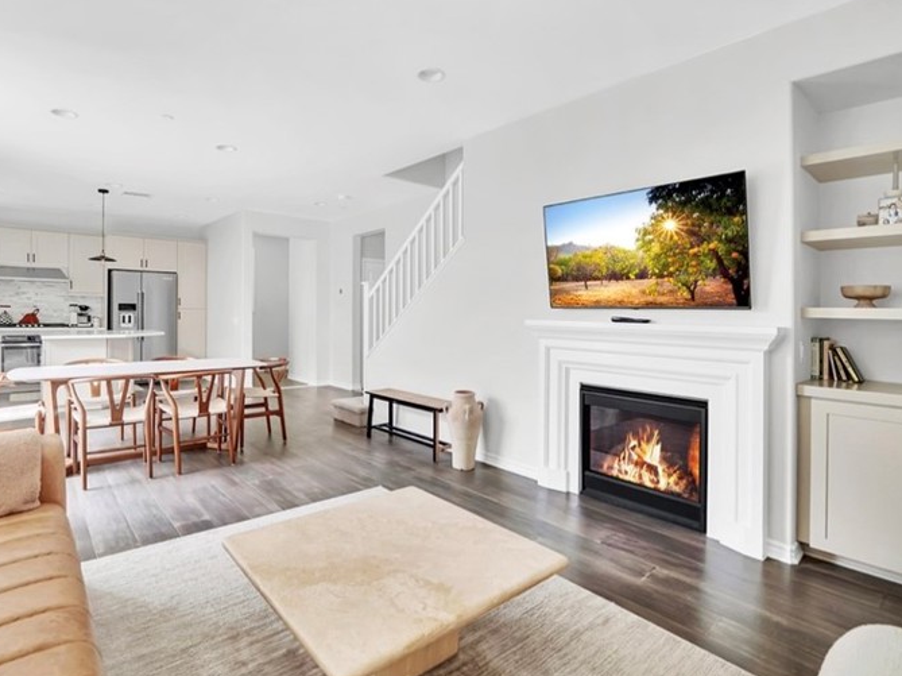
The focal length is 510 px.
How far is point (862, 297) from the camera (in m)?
2.48
